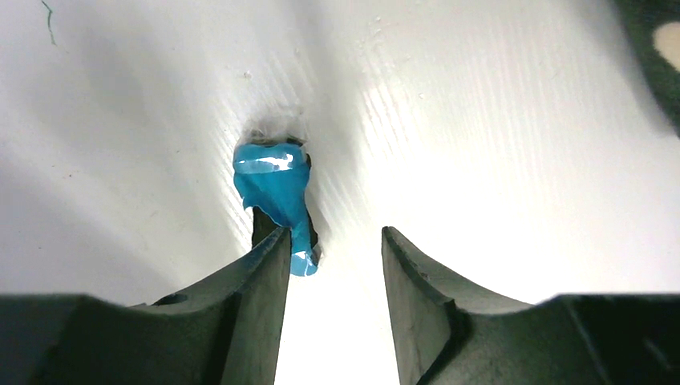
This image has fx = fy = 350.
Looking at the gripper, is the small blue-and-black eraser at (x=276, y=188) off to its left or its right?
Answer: left
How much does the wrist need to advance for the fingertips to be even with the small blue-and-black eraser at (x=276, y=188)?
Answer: approx. 0.020 metres
